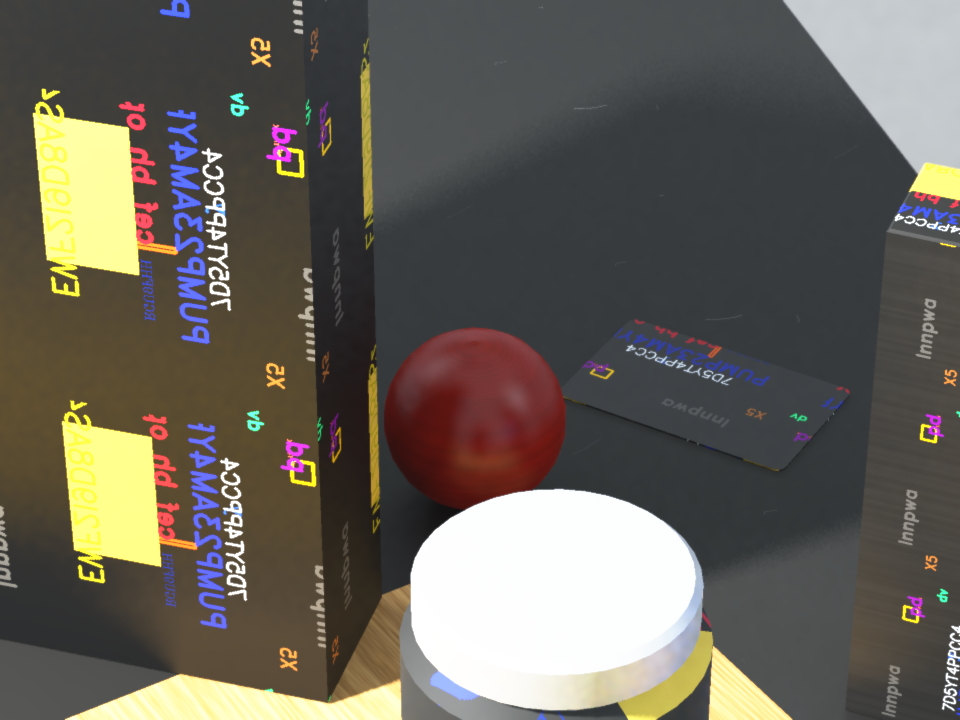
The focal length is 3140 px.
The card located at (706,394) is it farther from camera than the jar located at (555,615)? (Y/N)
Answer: Y
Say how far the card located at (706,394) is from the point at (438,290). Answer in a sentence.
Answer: The distance is about 11.3 centimeters.
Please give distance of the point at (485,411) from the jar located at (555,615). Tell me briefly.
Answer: Just about 23.2 centimeters.
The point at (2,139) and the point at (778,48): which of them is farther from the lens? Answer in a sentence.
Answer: The point at (778,48) is further.
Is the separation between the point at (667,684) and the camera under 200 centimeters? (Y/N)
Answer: Y
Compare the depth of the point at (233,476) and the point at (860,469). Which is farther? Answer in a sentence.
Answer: The more distant is the point at (860,469).
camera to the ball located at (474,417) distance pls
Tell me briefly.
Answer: About 97.9 centimeters.
